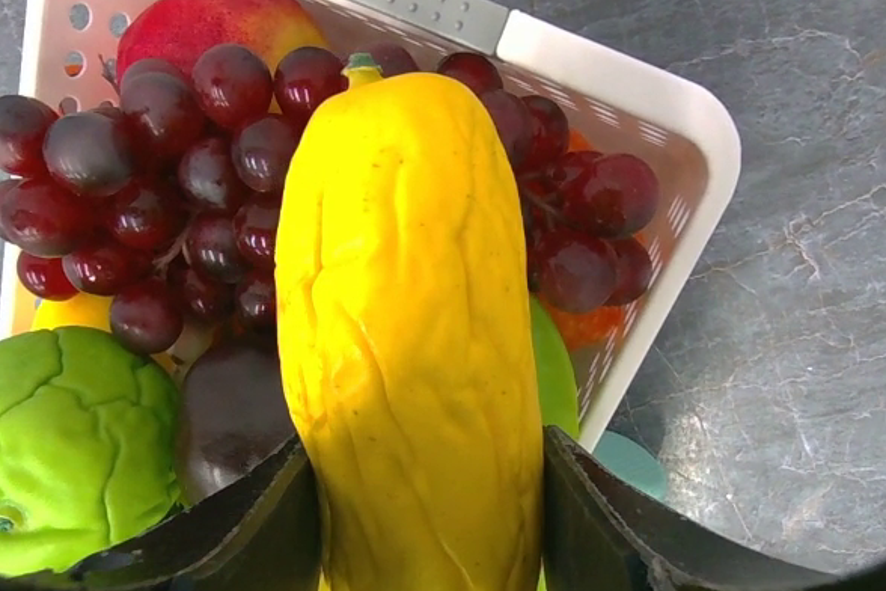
Question: Is the knobbly round green fruit to your left, gripper-wise? Return a boolean.
Answer: true

Question: State whether the shiny dark red grapes appears left or right of the gripper.
Answer: left

Question: What's the distance from my viewpoint to the knobbly round green fruit?
Answer: about 15.4 cm

Question: fingertips to the shiny dark red grapes, forward component along the gripper's axis only?
Answer: about 5.7 cm

